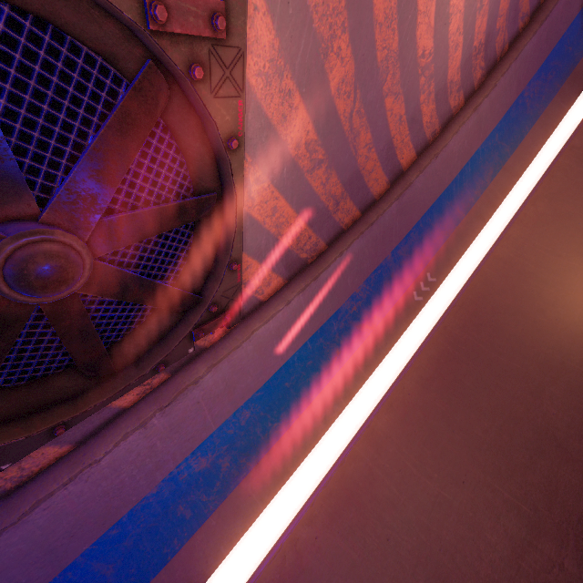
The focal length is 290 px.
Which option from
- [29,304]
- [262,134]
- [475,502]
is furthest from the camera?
[475,502]

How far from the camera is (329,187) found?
8.24 meters

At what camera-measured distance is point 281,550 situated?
7.05 meters

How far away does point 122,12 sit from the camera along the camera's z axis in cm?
247

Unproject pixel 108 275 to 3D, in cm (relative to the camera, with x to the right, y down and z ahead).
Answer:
(-241, -21, 385)

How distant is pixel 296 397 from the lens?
869 cm

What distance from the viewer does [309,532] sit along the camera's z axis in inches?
288

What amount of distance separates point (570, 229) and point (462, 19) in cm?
881

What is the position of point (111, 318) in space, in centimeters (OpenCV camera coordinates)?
(-291, 43, 471)

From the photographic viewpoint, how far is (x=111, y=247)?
3820 millimetres

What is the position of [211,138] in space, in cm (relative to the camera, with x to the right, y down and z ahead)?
(-108, -207, 393)

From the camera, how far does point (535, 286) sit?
11.0m

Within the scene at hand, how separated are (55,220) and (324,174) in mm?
6289

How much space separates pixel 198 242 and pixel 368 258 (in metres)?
6.44

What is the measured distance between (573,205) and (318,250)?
11552mm

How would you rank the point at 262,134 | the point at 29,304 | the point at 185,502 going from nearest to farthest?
the point at 29,304 → the point at 262,134 → the point at 185,502

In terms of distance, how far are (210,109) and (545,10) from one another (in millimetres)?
17241

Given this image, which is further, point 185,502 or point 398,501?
point 398,501

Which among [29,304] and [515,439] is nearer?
[29,304]

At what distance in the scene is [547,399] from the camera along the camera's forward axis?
9.02 meters

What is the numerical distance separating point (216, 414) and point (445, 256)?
10232 millimetres

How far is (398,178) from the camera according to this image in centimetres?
1061

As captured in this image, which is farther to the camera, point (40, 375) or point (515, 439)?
point (515, 439)
